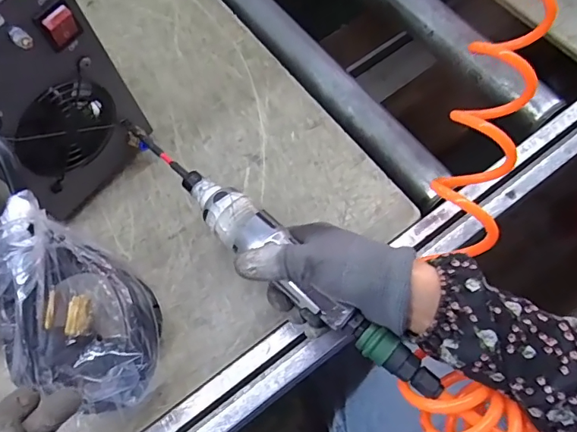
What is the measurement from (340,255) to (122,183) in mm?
260

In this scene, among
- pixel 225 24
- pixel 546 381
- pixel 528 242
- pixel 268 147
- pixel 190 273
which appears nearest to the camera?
pixel 546 381

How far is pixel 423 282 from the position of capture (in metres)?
0.31

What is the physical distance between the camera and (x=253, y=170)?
466 mm

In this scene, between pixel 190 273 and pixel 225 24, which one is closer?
pixel 190 273

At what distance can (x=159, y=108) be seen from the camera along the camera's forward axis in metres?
0.50

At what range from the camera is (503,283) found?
1.54 meters

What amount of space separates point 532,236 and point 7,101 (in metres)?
1.34

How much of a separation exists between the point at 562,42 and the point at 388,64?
30.2cm

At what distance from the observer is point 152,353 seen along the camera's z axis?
0.35 meters

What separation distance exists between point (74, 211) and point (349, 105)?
0.30 m

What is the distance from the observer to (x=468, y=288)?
11.89 inches

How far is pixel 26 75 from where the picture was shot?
1.079 ft

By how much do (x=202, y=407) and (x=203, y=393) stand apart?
0.01m

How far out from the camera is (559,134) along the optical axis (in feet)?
1.48

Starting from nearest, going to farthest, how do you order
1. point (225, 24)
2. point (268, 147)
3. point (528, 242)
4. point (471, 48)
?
point (471, 48) → point (268, 147) → point (225, 24) → point (528, 242)

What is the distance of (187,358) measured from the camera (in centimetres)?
40.2

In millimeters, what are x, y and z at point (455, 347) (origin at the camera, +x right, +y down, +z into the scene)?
(108, 86, 308)

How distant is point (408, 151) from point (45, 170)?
0.34 meters

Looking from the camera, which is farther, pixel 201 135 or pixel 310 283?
pixel 201 135

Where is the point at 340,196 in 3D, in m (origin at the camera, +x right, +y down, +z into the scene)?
(0.049, -0.018, 0.448)

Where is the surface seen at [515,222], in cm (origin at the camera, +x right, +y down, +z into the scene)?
(65.7, 1.9, 137.2)

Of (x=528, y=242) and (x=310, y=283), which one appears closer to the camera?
(x=310, y=283)
